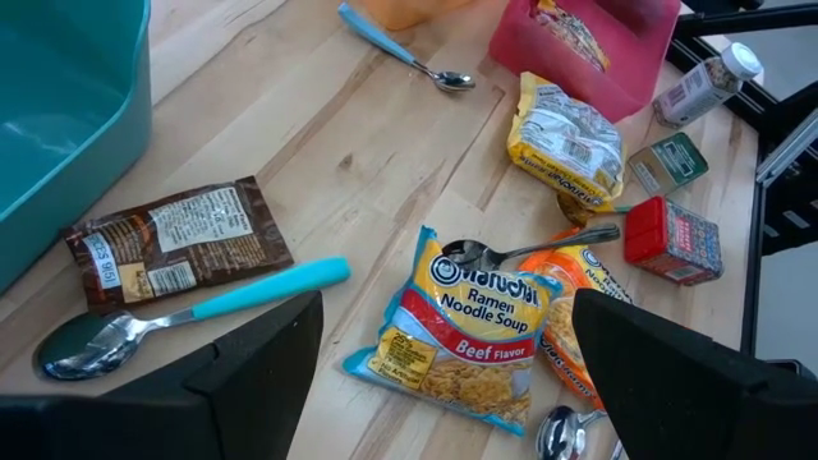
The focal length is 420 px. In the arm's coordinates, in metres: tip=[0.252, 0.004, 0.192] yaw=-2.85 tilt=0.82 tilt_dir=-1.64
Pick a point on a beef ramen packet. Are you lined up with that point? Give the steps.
Beef ramen packet: pixel (450, 355)
Spot straight below the gripper: (326, 370)
Offset right in the image: about 0.076 m
Offset up in the image: about 0.009 m
Image right, in the arm's axes = (cos(yaw), sin(yaw)) = (cos(-2.85), sin(-2.85)) = (-0.958, -0.287)
Image up, in the arm's axes = (-sin(yaw), cos(yaw)) = (0.287, -0.958)
Move = offset right * image right + offset up * image up = 0.076 * (-0.958, -0.287) + 0.009 * (0.287, -0.958) = (-0.070, -0.030) m
Target = tip + move = (0.252, 0.004) + (-0.070, -0.030) = (0.182, -0.026) m
Distance to move = sqrt((-0.070)^2 + (-0.030)^2) = 0.076 m
Lined up (within 0.02 m)? 0.076 >= 0.02, so no
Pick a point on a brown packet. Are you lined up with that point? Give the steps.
Brown packet: pixel (194, 240)
Spot straight below the gripper: (326, 370)
Offset right in the image: about -0.097 m
Offset up in the image: about 0.080 m
Image right, in the arm's axes = (cos(yaw), sin(yaw)) = (cos(-2.85), sin(-2.85)) = (-0.958, -0.287)
Image up, in the arm's axes = (-sin(yaw), cos(yaw)) = (0.287, -0.958)
Move = offset right * image right + offset up * image up = -0.097 * (-0.958, -0.287) + 0.080 * (0.287, -0.958) = (0.116, -0.049) m
Target = tip + move = (0.252, 0.004) + (0.116, -0.049) = (0.368, -0.045) m
Distance to move = sqrt(0.116^2 + (-0.049)^2) = 0.126 m
Lined up (within 0.02 m)? 0.126 >= 0.02, so no
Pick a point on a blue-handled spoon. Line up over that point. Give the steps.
Blue-handled spoon: pixel (92, 344)
Spot straight below the gripper: (326, 370)
Offset right in the image: about -0.138 m
Offset up in the image: about 0.010 m
Image right, in the arm's axes = (cos(yaw), sin(yaw)) = (cos(-2.85), sin(-2.85)) = (-0.958, -0.287)
Image up, in the arm's axes = (-sin(yaw), cos(yaw)) = (0.287, -0.958)
Move = offset right * image right + offset up * image up = -0.138 * (-0.958, -0.287) + 0.010 * (0.287, -0.958) = (0.135, 0.030) m
Target = tip + move = (0.252, 0.004) + (0.135, 0.030) = (0.387, 0.034) m
Distance to move = sqrt(0.135^2 + 0.030^2) = 0.138 m
Lined up to begin with (within 0.02 m)? 0.138 >= 0.02, so no
